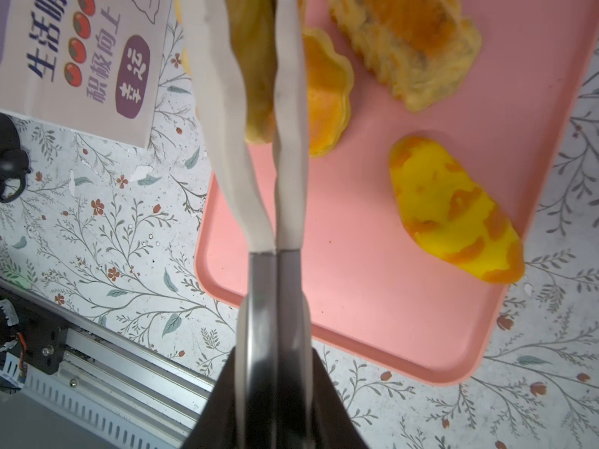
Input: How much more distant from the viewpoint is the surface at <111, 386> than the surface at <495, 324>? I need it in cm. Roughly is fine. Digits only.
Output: 6
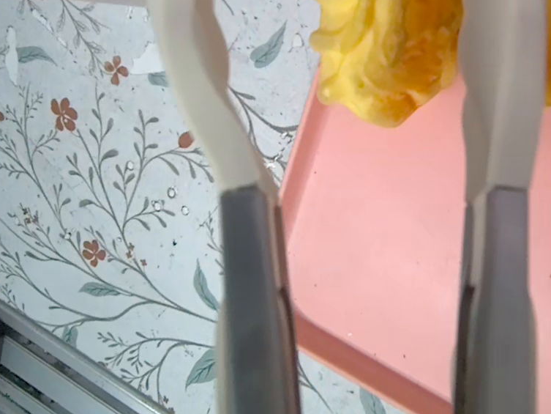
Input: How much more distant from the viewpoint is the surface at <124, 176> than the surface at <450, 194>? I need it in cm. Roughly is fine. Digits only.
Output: 9
